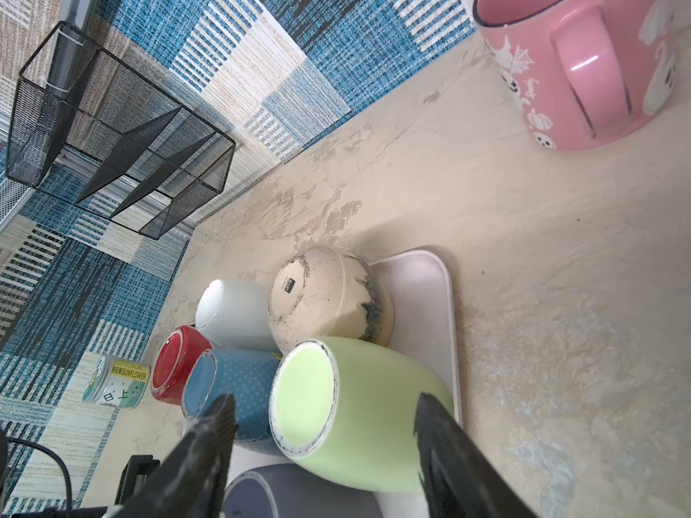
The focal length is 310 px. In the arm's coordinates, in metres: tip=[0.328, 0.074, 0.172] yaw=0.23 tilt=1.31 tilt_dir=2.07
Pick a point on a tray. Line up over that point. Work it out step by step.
Tray: pixel (413, 274)
Where the gripper would land: (520, 477)
Offset right in the image ~ -0.036 m
Offset up in the image ~ 0.145 m
Image right, in the arm's axes = (cos(yaw), sin(yaw)) = (cos(0.23), sin(0.23)) = (0.974, 0.228)
Image up, in the arm's axes = (-sin(yaw), cos(yaw)) = (-0.228, 0.974)
Move = offset right * image right + offset up * image up = -0.036 * (0.974, 0.228) + 0.145 * (-0.228, 0.974) = (-0.068, 0.133) m
Goal = tip + move = (0.328, 0.074) + (-0.068, 0.133) = (0.260, 0.207) m
Length of the move = sqrt((-0.068)**2 + 0.133**2) = 0.149 m
Lined up to begin with (within 0.02 m)? 0.149 >= 0.02, so no
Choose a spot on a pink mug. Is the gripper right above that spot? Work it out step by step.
Pink mug: pixel (574, 20)
Where the gripper would land: (520, 477)
Offset right in the image ~ 0.127 m
Offset up in the image ~ 0.155 m
Image right, in the arm's axes = (cos(yaw), sin(yaw)) = (cos(0.23), sin(0.23)) = (0.974, 0.228)
Image up, in the arm's axes = (-sin(yaw), cos(yaw)) = (-0.228, 0.974)
Move = offset right * image right + offset up * image up = 0.127 * (0.974, 0.228) + 0.155 * (-0.228, 0.974) = (0.088, 0.180) m
Goal = tip + move = (0.328, 0.074) + (0.088, 0.180) = (0.416, 0.254) m
Length of the move = sqrt(0.088**2 + 0.180**2) = 0.200 m
Lined up (within 0.02 m)? 0.200 >= 0.02, so no
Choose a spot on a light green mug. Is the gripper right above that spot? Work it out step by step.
Light green mug: pixel (347, 386)
Where the gripper would land: (520, 477)
Offset right in the image ~ -0.039 m
Offset up in the image ~ 0.030 m
Image right, in the arm's axes = (cos(yaw), sin(yaw)) = (cos(0.23), sin(0.23)) = (0.974, 0.228)
Image up, in the arm's axes = (-sin(yaw), cos(yaw)) = (-0.228, 0.974)
Move = offset right * image right + offset up * image up = -0.039 * (0.974, 0.228) + 0.030 * (-0.228, 0.974) = (-0.045, 0.020) m
Goal = tip + move = (0.328, 0.074) + (-0.045, 0.020) = (0.283, 0.094) m
Length of the move = sqrt((-0.045)**2 + 0.020**2) = 0.049 m
Lined up (within 0.02 m)? 0.049 >= 0.02, so no
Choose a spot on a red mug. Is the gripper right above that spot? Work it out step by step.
Red mug: pixel (186, 344)
Where the gripper would land: (520, 477)
Offset right in the image ~ -0.298 m
Offset up in the image ~ 0.134 m
Image right, in the arm's axes = (cos(yaw), sin(yaw)) = (cos(0.23), sin(0.23)) = (0.974, 0.228)
Image up, in the arm's axes = (-sin(yaw), cos(yaw)) = (-0.228, 0.974)
Move = offset right * image right + offset up * image up = -0.298 * (0.974, 0.228) + 0.134 * (-0.228, 0.974) = (-0.321, 0.063) m
Goal = tip + move = (0.328, 0.074) + (-0.321, 0.063) = (0.007, 0.137) m
Length of the move = sqrt((-0.321)**2 + 0.063**2) = 0.327 m
Lined up (within 0.02 m)? 0.327 >= 0.02, so no
